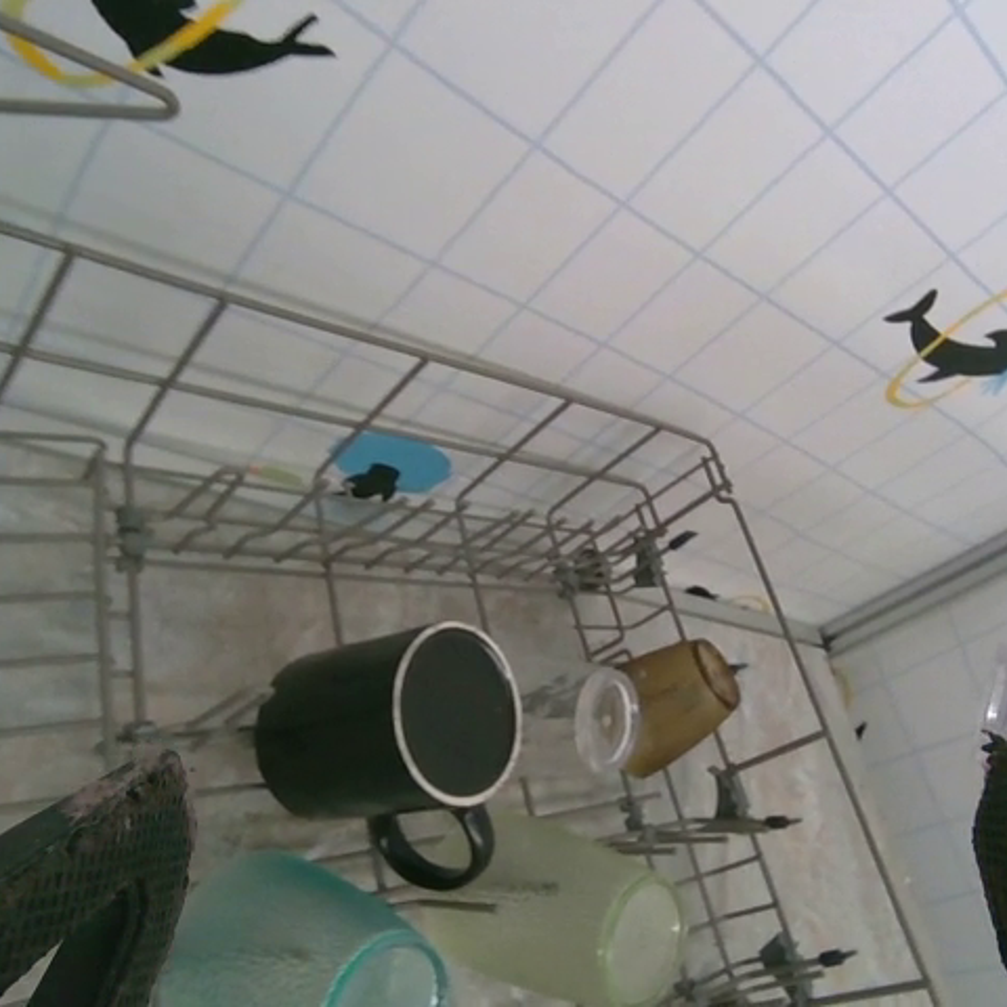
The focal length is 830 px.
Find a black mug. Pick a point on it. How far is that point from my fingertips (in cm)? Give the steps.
Where the fingertips would meet: at (586, 790), depth ≈ 9.6 cm
Black mug: at (382, 729), depth ≈ 32.8 cm
Ahead = object depth − fingertip depth = 32.8 − 9.6 = 23.2 cm
Right of the fingertips ≈ -7.8 cm
Down from the fingertips ≈ 5.6 cm
Straight-line distance = √(ahead² + right² + down²) = √(23.2² + (-7.8)² + 5.6²) = 25.1 cm
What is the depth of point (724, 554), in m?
0.793
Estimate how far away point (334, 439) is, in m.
0.543
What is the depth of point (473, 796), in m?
0.350
